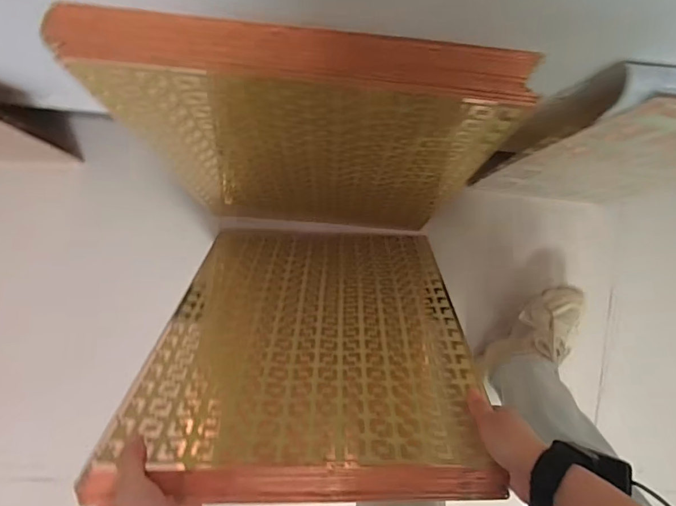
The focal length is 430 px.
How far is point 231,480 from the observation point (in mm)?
418

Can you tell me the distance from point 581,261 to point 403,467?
0.714 m

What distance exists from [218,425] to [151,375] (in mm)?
114

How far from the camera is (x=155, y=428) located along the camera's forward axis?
17.75 inches

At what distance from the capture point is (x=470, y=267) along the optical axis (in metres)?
0.935

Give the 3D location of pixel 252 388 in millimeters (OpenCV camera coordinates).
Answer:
(-94, 152, 496)

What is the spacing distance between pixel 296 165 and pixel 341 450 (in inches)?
13.26

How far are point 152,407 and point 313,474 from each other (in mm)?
186

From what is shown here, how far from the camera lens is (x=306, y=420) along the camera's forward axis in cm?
46.1

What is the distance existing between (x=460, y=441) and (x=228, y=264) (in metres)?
0.460

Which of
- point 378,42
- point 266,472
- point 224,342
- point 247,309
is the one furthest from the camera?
point 247,309

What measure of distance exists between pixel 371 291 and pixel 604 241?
0.552 m

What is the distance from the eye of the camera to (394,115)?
40.4 centimetres

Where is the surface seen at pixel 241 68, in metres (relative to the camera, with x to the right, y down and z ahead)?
(-0.079, -0.153, 0.362)

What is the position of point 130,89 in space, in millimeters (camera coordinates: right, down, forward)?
(-186, -148, 401)

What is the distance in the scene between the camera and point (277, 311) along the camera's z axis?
624mm

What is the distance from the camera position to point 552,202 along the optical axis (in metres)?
0.795

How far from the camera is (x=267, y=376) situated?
1.691ft

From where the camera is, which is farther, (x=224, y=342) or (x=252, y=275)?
(x=252, y=275)

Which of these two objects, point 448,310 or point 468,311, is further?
point 468,311

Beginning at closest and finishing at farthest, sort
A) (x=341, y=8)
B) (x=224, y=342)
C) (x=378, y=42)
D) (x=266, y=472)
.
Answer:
1. (x=378, y=42)
2. (x=266, y=472)
3. (x=224, y=342)
4. (x=341, y=8)

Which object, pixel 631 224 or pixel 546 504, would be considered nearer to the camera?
pixel 546 504

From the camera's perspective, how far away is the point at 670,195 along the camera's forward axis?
0.810 m
